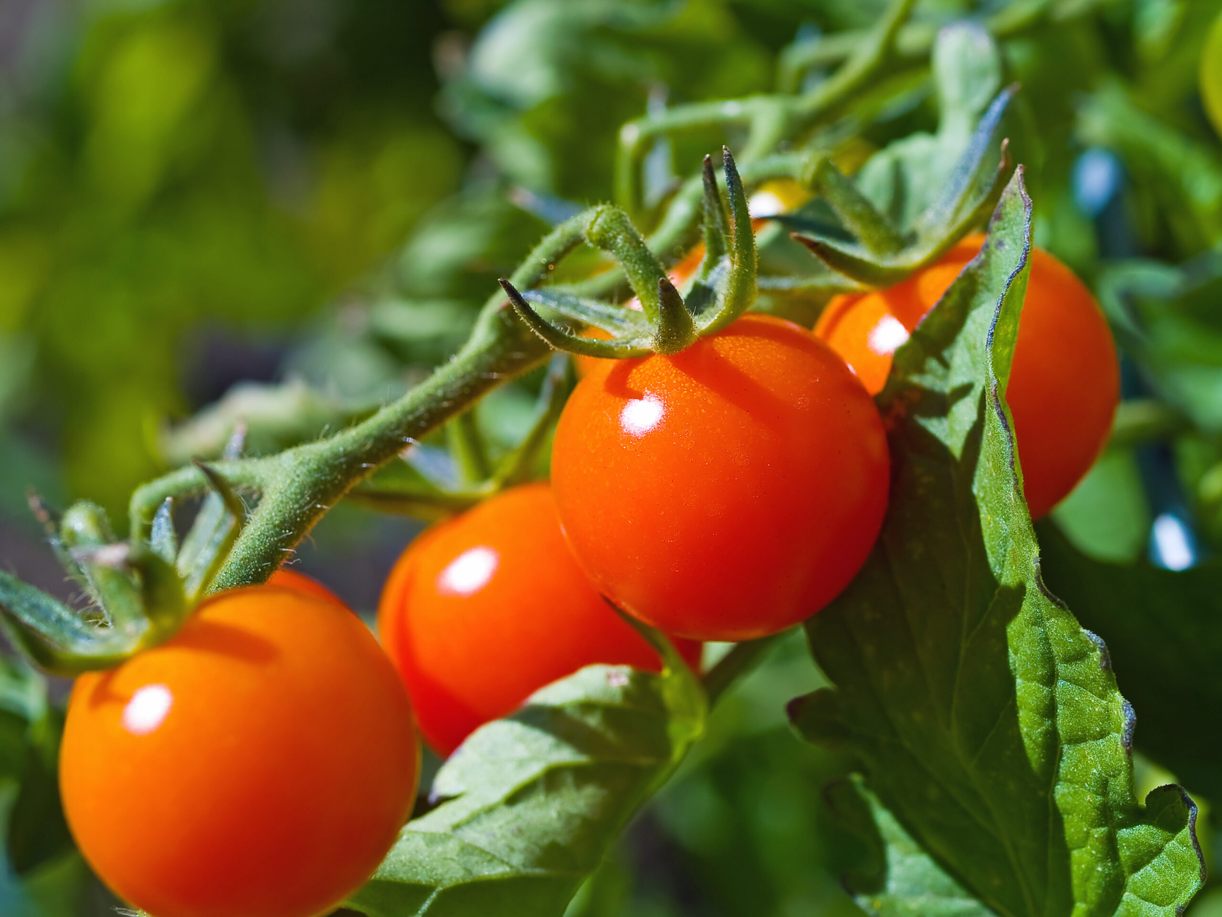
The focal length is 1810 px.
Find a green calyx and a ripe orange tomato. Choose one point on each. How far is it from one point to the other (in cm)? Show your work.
Green calyx: at (653, 282), depth ≈ 14.8 cm
Ripe orange tomato: at (722, 479), depth ≈ 14.4 cm
Difference in the image plane ≈ 1.7 cm
Depth difference = 14.8 - 14.4 = 0.4 cm
Distance = √(difference in the image plane² + depth difference²) = √(1.7² + 0.4²) = 1.7 cm
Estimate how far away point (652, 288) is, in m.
0.148
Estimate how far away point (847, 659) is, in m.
0.159
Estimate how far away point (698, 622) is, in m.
0.150
